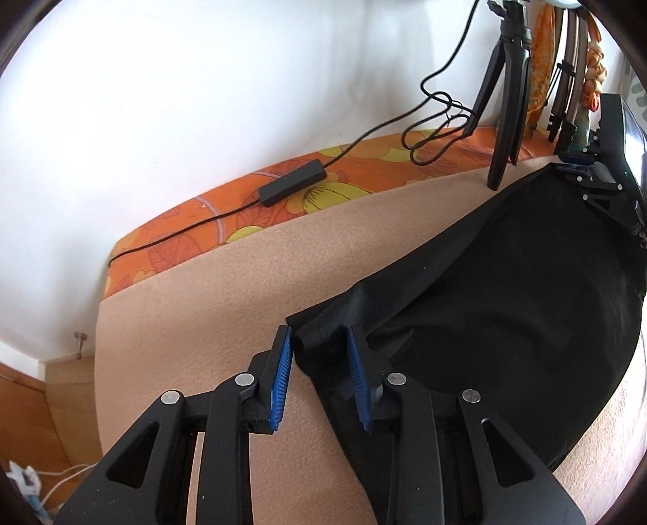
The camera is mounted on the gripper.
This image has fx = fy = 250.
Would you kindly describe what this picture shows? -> A black gripper with two fingers is positioned over a dark piece of fabric lying on a peach-coloured covering, with a tripod, a black cord and a floral orange cloth near a white wall.
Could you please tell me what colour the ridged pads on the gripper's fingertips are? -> Bright blue
Measured from the camera, is the spot at pixel <271, 369> farther than the black tripod located at <505, 101>? -> No
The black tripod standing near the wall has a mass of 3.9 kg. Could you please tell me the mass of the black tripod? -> The black tripod has a mass of 3.9 kg.
I'd like the distance from the camera to the inline switch located at <291, 187>. (in m) Digits only. -> 0.225
Okay, the beige blanket located at <210, 306> versus the spot located at <505, 315>: which one's closer to the camera? -> spot located at <505, 315>
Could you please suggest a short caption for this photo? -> A gripper reaches towards black fabric on a soft peach surface.
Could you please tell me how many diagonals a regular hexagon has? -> A regular hexagon has nine diagonals.
Give an estimate of the distance between the inline switch located at <291, 187> and the beige blanket located at <210, 306>. (in m) Digits only. -> 0.129
